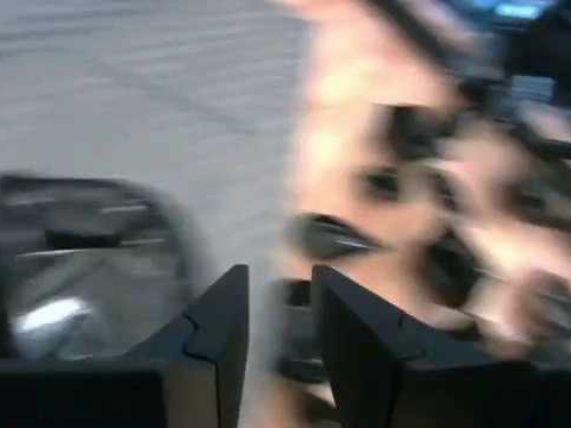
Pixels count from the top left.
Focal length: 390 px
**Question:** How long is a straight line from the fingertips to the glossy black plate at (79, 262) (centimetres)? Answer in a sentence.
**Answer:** The gap from the gripper tips to the glossy black plate at (79, 262) is around 23.1 centimeters.

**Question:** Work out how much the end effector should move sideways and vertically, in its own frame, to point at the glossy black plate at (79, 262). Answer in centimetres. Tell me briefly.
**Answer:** Move the gripper 13.9 centimeters left and 7.6 centimeters down.

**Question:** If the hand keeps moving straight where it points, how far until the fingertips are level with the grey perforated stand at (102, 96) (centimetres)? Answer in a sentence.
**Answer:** In the gripper's forward direction, the gap from the tips to the grey perforated stand at (102, 96) measures 28.7 centimeters.

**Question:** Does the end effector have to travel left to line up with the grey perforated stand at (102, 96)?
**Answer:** yes

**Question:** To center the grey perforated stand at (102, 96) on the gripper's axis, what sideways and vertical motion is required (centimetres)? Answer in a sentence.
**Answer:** It's 15.0 centimeters left and 3.9 centimeters up in the gripper's frame.

